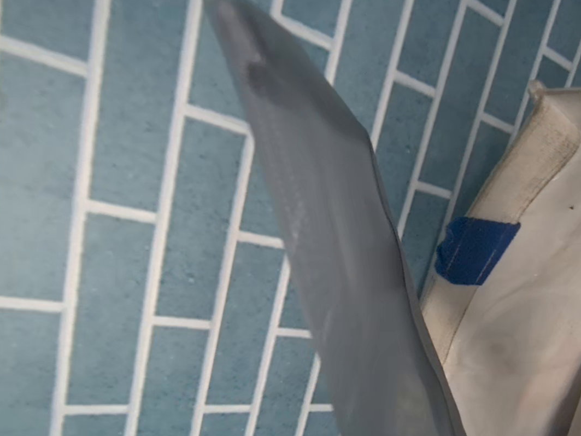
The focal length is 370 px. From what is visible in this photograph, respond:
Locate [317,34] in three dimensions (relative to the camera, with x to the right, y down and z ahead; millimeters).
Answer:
(20, -105, 240)

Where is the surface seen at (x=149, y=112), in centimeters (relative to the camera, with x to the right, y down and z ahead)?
(-7.5, -5.3, 23.2)

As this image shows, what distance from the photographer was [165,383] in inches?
10.37

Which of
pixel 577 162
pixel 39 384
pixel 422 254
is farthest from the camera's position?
pixel 422 254

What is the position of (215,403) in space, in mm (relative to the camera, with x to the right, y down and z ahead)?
(-53, 127, 273)

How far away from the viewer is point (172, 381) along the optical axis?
264 mm

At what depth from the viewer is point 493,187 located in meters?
0.16

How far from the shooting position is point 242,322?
0.27m

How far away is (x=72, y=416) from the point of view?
0.26 m

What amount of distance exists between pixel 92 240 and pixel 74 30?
0.332 feet

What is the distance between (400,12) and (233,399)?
0.28 m

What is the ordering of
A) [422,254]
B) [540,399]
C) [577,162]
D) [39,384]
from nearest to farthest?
1. [577,162]
2. [540,399]
3. [39,384]
4. [422,254]

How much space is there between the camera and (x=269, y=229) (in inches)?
10.12

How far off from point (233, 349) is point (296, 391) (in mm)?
63

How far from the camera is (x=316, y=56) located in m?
0.24

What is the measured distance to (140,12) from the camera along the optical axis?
0.729 feet

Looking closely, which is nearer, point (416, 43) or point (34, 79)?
point (34, 79)

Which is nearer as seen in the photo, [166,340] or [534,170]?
[534,170]

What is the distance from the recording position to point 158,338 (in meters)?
0.26

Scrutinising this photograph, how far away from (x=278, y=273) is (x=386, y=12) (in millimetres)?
177

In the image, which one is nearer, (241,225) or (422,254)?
(241,225)

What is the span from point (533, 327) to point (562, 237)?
5.7cm

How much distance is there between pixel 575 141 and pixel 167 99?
0.693 ft
